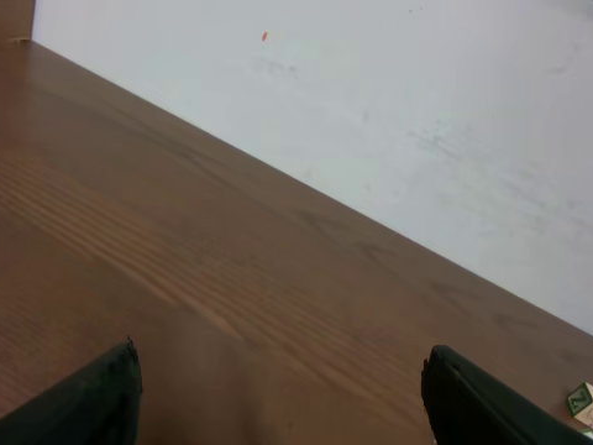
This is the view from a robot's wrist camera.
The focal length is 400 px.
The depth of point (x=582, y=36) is 48.1 cm.
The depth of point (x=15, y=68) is 50.7 cm.
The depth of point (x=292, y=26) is 53.0 cm.
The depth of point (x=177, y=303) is 31.6 cm.
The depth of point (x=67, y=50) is 60.0 cm.
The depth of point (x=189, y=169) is 49.4 cm.
